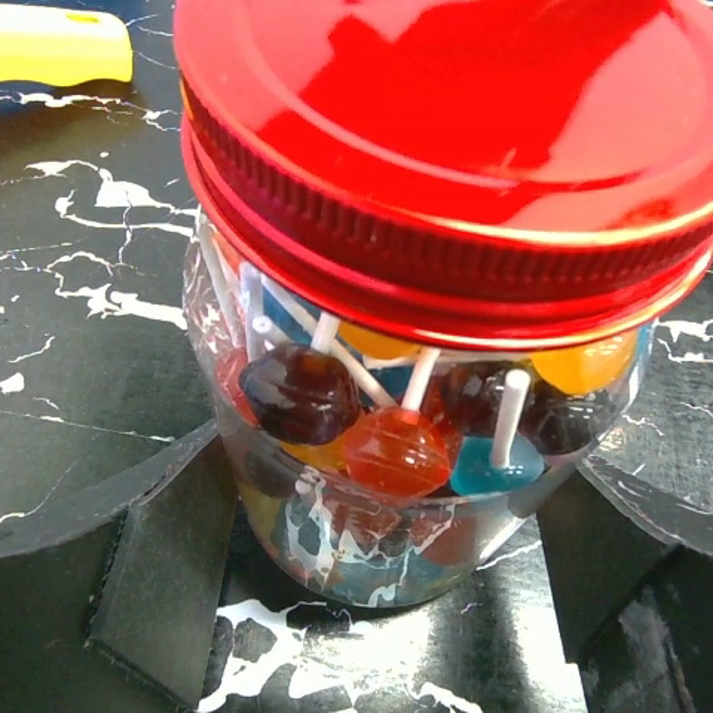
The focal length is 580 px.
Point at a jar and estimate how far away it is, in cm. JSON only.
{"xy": [438, 253], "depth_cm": 5.2}
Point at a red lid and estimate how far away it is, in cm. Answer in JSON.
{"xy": [498, 174], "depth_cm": 5.2}
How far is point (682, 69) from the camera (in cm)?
6.3
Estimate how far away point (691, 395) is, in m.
0.201
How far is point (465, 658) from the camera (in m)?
0.149
